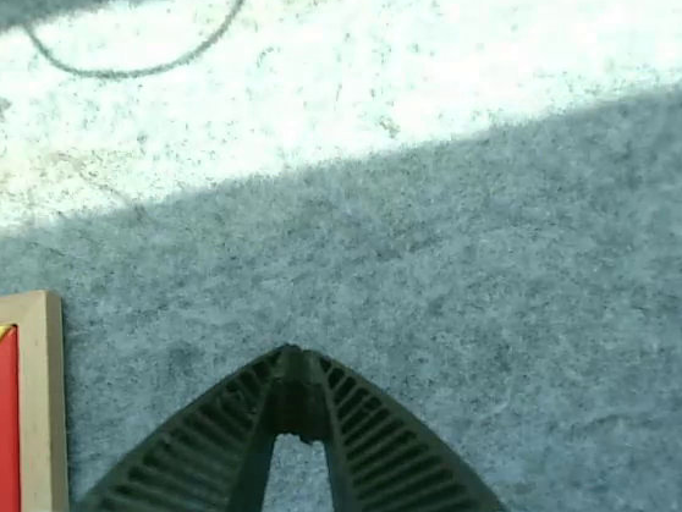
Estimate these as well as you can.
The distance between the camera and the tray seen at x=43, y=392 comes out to 16.5 cm.
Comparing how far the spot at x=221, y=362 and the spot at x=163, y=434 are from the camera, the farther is the spot at x=221, y=362.
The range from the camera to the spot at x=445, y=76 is 19.1 cm.
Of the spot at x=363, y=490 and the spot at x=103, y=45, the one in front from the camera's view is the spot at x=363, y=490.
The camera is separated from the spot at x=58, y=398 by 16.9 cm.
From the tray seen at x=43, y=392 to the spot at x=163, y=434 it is 9.3 cm.
